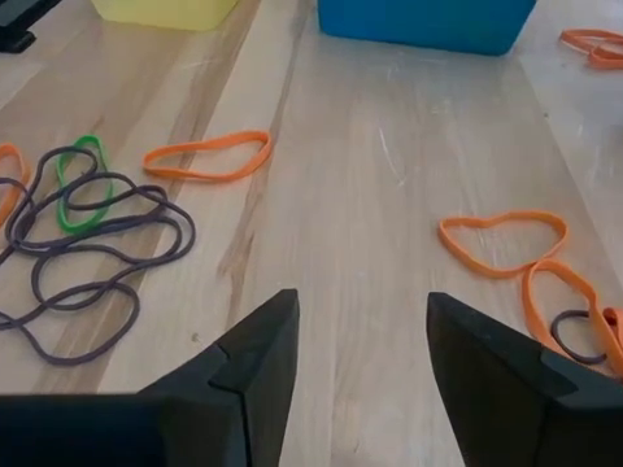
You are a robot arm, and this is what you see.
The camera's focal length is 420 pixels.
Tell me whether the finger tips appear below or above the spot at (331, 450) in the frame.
above
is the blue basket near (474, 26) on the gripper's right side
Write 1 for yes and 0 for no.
1
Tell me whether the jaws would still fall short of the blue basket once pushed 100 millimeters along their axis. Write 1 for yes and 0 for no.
1
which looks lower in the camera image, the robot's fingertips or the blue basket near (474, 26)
the robot's fingertips
